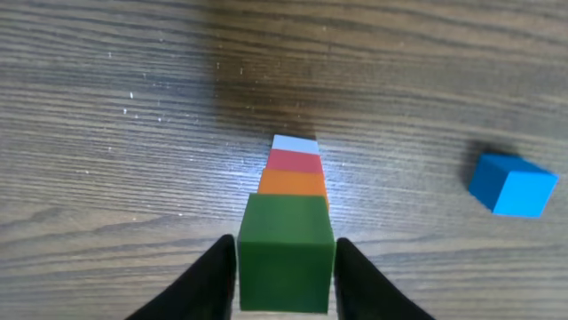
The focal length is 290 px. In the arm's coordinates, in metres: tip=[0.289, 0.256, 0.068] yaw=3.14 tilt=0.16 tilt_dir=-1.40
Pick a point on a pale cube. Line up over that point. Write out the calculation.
Pale cube: pixel (295, 143)
Spot straight below the gripper: (283, 252)
Offset right in the picture ≈ 0.003 m
Offset up in the picture ≈ 0.018 m
Picture right, in the arm's axes = (cos(yaw), sin(yaw)) = (cos(3.14), sin(3.14)) = (-1.000, 0.002)
Picture up, in the arm's axes = (-sin(yaw), cos(yaw)) = (-0.002, -1.000)
Move = offset right × picture right + offset up × picture up = 0.003 × (-1.000, 0.002) + 0.018 × (-0.002, -1.000) = (-0.003, -0.018) m
New position = tip + move = (0.289, 0.256) + (-0.003, -0.018) = (0.286, 0.238) m
Distance to move = √((-0.003)² + (-0.018)²) = 0.018 m
Lined up before the move (within 0.02 m)? 0.018 < 0.02, so yes
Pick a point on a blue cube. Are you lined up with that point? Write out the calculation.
Blue cube: pixel (513, 185)
Spot straight below the gripper: (283, 252)
Offset right in the picture ≈ 0.119 m
Offset up in the picture ≈ 0.002 m
Picture right, in the arm's axes = (cos(yaw), sin(yaw)) = (cos(3.14), sin(3.14)) = (-1.000, 0.002)
Picture up, in the arm's axes = (-sin(yaw), cos(yaw)) = (-0.002, -1.000)
Move = offset right × picture right + offset up × picture up = 0.119 × (-1.000, 0.002) + 0.002 × (-0.002, -1.000) = (-0.119, -0.002) m
New position = tip + move = (0.289, 0.256) + (-0.119, -0.002) = (0.170, 0.254) m
Distance to move = √((-0.119)² + (-0.002)²) = 0.119 m
Lined up (within 0.02 m)? 0.119 ≥ 0.02, so no
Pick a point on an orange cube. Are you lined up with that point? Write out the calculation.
Orange cube: pixel (295, 183)
Spot straight below the gripper: (283, 252)
Offset right in the picture ≈ 0.003 m
Offset up in the picture ≈ 0.016 m
Picture right, in the arm's axes = (cos(yaw), sin(yaw)) = (cos(3.14), sin(3.14)) = (-1.000, 0.002)
Picture up, in the arm's axes = (-sin(yaw), cos(yaw)) = (-0.002, -1.000)
Move = offset right × picture right + offset up × picture up = 0.003 × (-1.000, 0.002) + 0.016 × (-0.002, -1.000) = (-0.003, -0.016) m
New position = tip + move = (0.289, 0.256) + (-0.003, -0.016) = (0.286, 0.240) m
Distance to move = √((-0.003)² + (-0.016)²) = 0.016 m
Lined up (within 0.02 m)? 0.016 < 0.02, so yes
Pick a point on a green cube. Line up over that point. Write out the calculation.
Green cube: pixel (286, 253)
Spot straight below the gripper: (283, 252)
Offset right in the picture ≈ 0.001 m
Offset up in the picture ≈ 0.011 m
Picture right, in the arm's axes = (cos(yaw), sin(yaw)) = (cos(3.14), sin(3.14)) = (-1.000, 0.002)
Picture up, in the arm's axes = (-sin(yaw), cos(yaw)) = (-0.002, -1.000)
Move = offset right × picture right + offset up × picture up = 0.001 × (-1.000, 0.002) + 0.011 × (-0.002, -1.000) = (-0.001, -0.011) m
New position = tip + move = (0.289, 0.256) + (-0.001, -0.011) = (0.288, 0.245) m
Distance to move = √((-0.001)² + (-0.011)²) = 0.011 m
Lined up before the move (within 0.02 m)? 0.011 < 0.02, so yes
